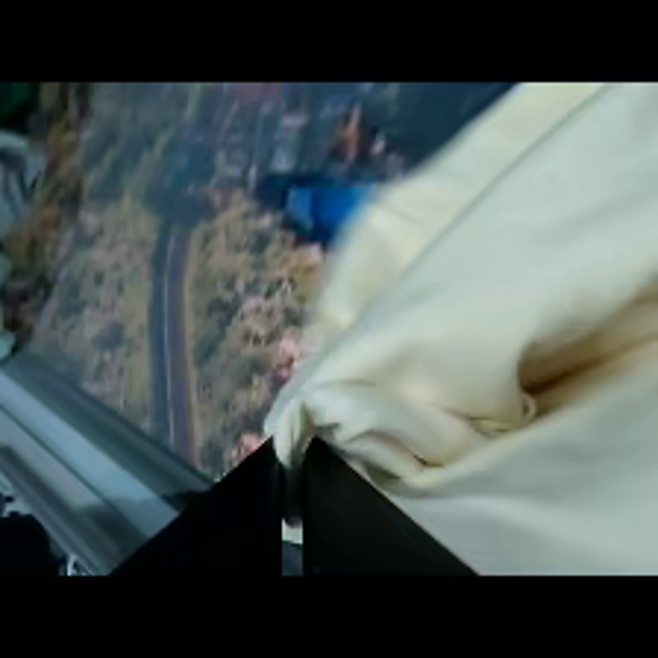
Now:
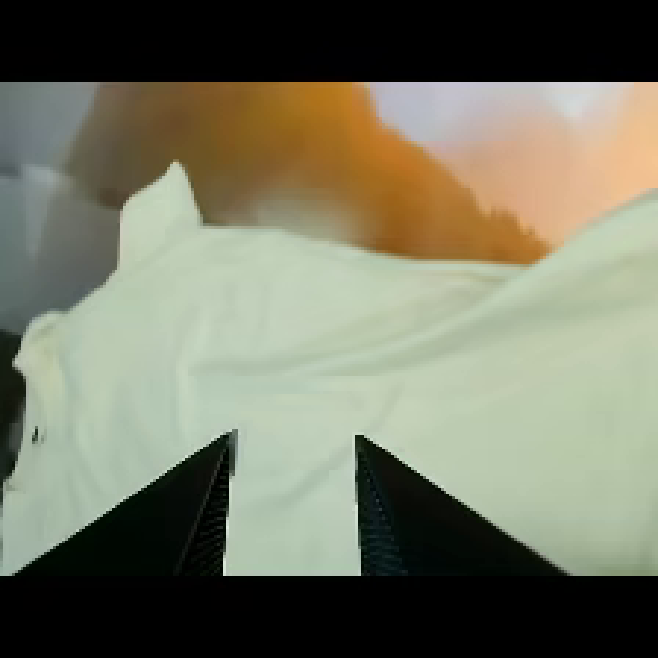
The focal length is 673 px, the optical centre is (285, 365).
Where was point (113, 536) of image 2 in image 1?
on the gripper
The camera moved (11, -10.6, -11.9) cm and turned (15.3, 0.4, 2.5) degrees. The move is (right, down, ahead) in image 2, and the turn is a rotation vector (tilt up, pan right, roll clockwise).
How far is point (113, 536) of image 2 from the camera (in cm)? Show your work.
Same point in image 1: it moves with the camera, so can't triangulate
Estimated depth ≈ 15.1 cm
